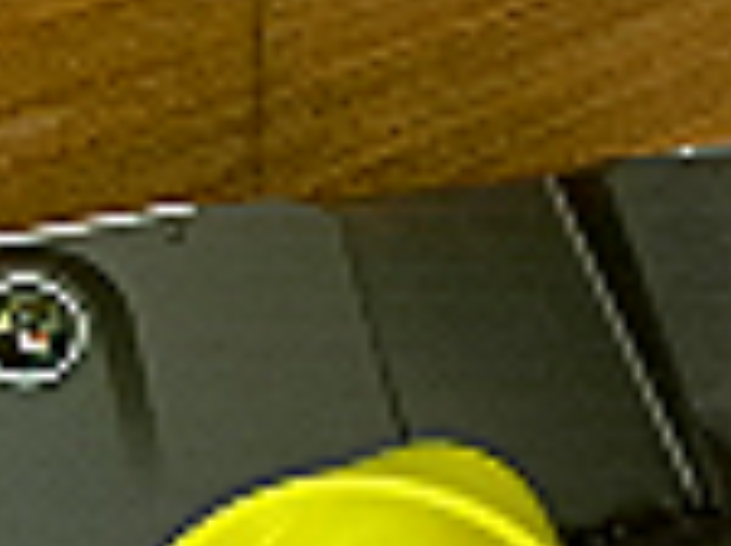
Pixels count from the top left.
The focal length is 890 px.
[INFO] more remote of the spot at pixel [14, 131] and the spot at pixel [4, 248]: spot at pixel [14, 131]
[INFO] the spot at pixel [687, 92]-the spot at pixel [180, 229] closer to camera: spot at pixel [180, 229]
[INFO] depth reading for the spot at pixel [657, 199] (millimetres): 591
